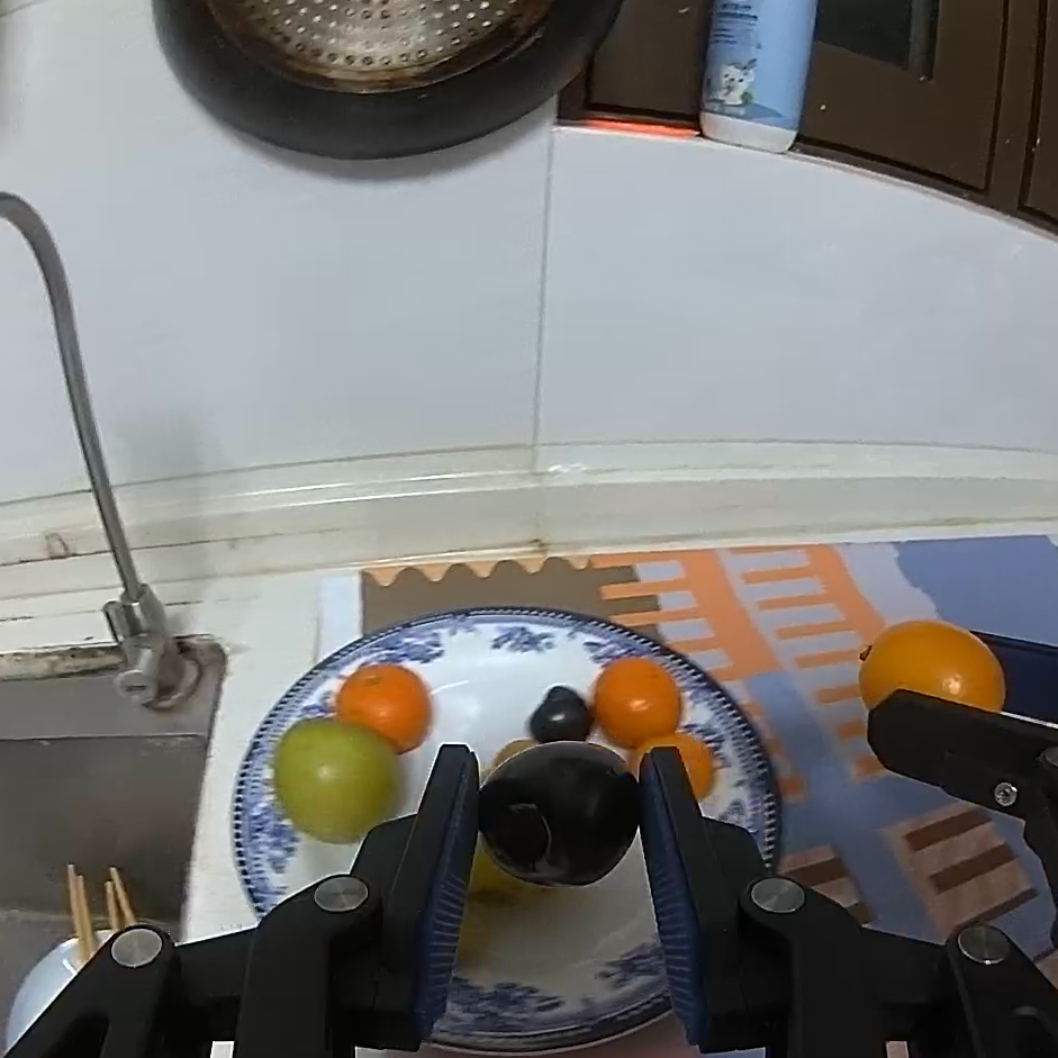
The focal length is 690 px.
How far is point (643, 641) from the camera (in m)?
0.333
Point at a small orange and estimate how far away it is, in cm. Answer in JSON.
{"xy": [381, 697], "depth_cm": 27.2}
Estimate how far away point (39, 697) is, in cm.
30.5
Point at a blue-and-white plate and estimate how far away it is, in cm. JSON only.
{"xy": [568, 966], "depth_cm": 20.7}
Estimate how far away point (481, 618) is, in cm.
34.5
